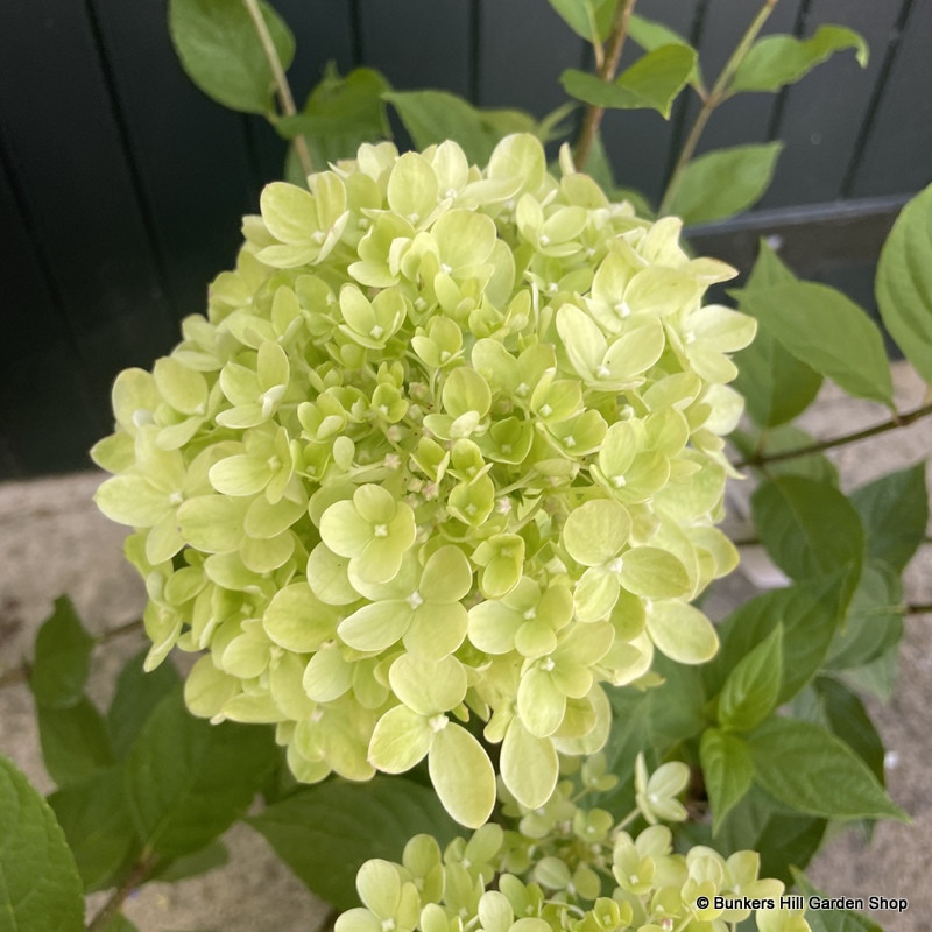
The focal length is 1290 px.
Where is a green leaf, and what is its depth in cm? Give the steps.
Position in the image: (350, 830)
Edges: (273, 846), (443, 809)
Apparent size = √((443 - 273)² + (846 - 809)²) = 174 px
Actual size ≈ 5.0 cm
Distance from the camera = focal length × actual size / apparent size = 1290 × 5.0 / 174 = 37.1 cm
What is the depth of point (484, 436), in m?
0.29
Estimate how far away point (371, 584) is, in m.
0.28
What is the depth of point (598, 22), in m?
0.40
